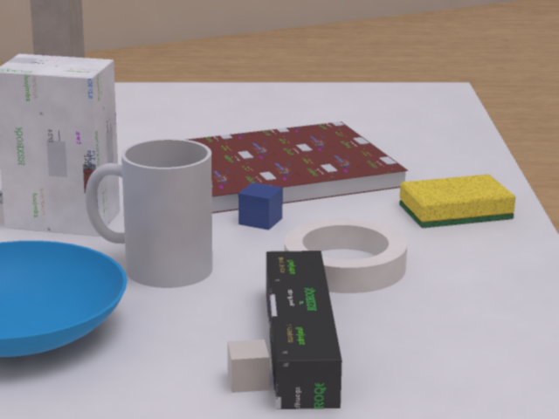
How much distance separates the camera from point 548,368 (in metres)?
0.949

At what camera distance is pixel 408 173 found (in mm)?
1336

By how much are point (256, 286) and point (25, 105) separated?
270 mm

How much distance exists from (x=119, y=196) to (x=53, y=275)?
183mm

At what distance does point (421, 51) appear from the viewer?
4.658 m

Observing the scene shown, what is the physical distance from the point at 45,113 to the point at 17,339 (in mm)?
292

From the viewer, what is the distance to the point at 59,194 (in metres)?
1.164

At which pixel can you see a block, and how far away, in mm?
[248, 366], 906 mm

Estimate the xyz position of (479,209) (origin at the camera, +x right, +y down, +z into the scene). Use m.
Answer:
(0.191, 0.000, 1.205)

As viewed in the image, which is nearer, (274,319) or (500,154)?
(274,319)

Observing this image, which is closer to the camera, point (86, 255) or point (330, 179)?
point (86, 255)

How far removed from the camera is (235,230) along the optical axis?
1190 mm

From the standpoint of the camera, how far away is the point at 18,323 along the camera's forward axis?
1.001 m

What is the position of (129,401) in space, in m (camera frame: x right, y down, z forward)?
(-0.107, 0.137, 0.901)

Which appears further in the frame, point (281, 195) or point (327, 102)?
point (327, 102)

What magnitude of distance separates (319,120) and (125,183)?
481 mm

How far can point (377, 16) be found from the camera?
5149mm

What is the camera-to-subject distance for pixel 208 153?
106.8 cm
